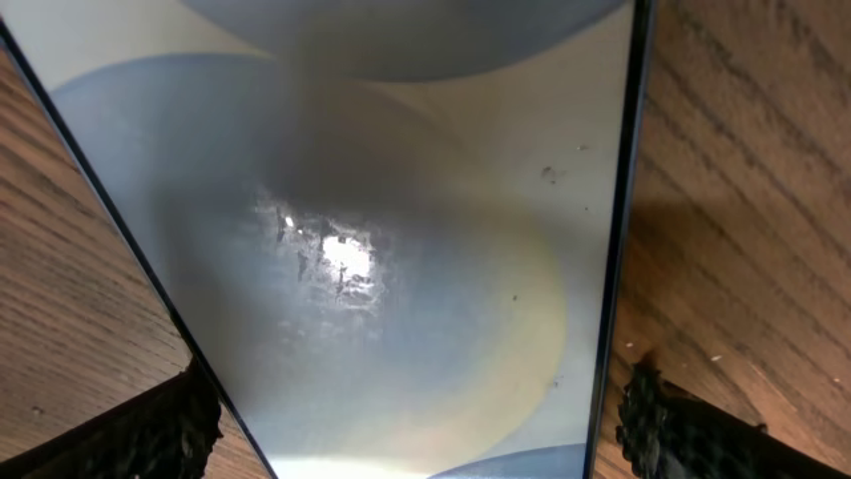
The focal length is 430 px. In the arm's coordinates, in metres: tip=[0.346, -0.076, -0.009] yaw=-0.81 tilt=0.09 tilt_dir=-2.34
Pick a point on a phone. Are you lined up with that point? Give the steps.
Phone: at (353, 159)
Going straight down, the gripper lands at: (422, 388)
Gap right in the image ≈ -0.011 m
Gap up in the image ≈ 0.054 m
Image right, in the arm's axes = (cos(yaw), sin(yaw)) = (cos(-0.81), sin(-0.81)) = (0.689, -0.724)
Image up, in the arm's axes = (-sin(yaw), cos(yaw)) = (0.724, 0.689)
Move = gap right × image right + gap up × image up = -0.011 × (0.689, -0.724) + 0.054 × (0.724, 0.689) = (0.032, 0.045) m
Target = tip + move = (0.346, -0.076) + (0.032, 0.045) = (0.378, -0.031) m
Distance to move = √(0.032² + 0.045²) = 0.055 m
Lined up (within 0.02 m)? 0.055 ≥ 0.02, so no
